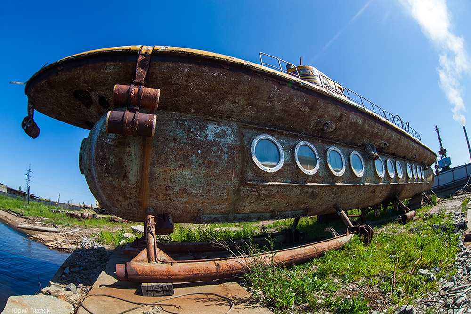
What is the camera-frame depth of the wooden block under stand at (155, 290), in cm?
294.3
